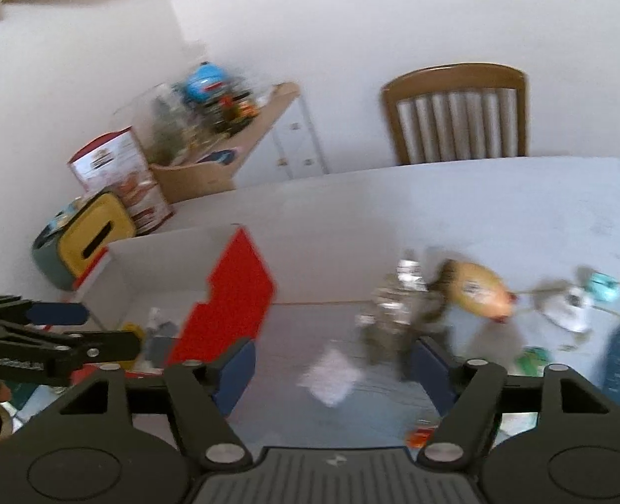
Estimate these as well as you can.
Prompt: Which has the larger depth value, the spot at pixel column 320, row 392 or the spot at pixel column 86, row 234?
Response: The spot at pixel column 86, row 234

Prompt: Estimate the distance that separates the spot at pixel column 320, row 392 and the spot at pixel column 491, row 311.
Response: 185 millimetres

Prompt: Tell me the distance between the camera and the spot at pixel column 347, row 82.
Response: 1156 millimetres

